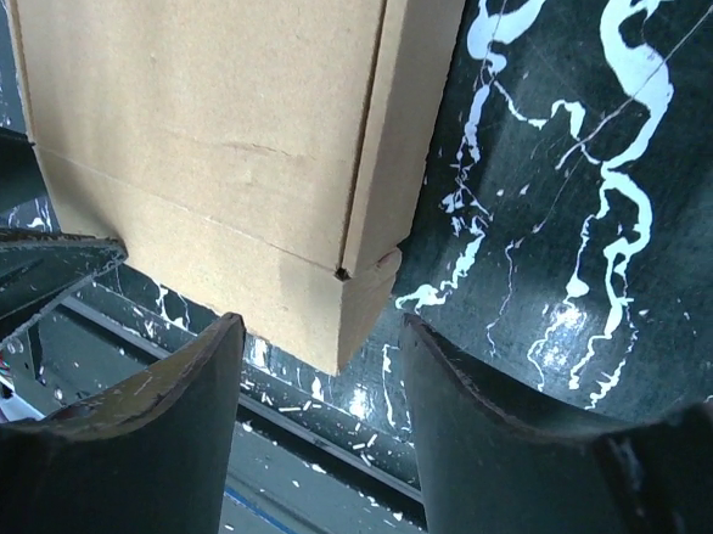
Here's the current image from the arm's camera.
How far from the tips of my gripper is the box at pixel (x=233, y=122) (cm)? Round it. 8
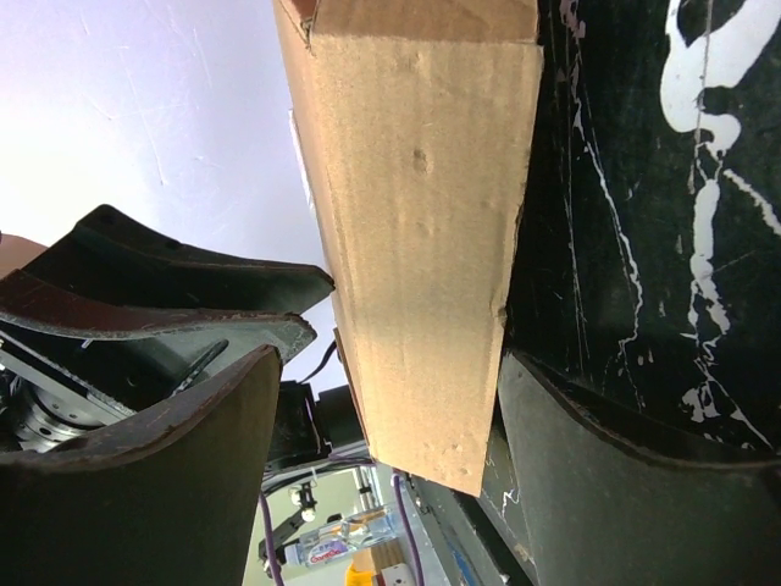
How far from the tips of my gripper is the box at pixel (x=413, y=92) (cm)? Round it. 8
